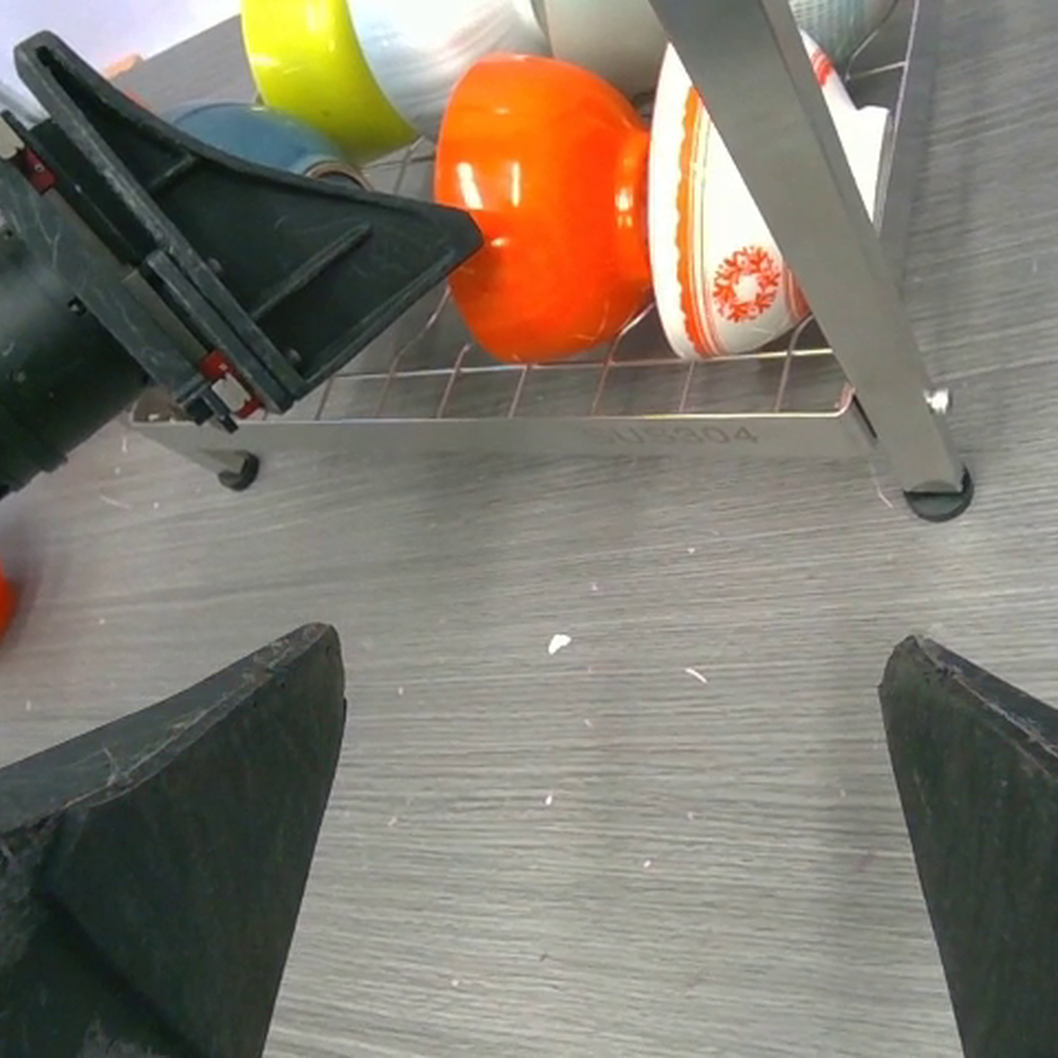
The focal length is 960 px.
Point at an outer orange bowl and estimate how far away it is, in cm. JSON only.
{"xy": [541, 159], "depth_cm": 30.4}
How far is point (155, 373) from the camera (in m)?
0.249
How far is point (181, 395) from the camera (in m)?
0.253
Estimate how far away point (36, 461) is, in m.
0.259
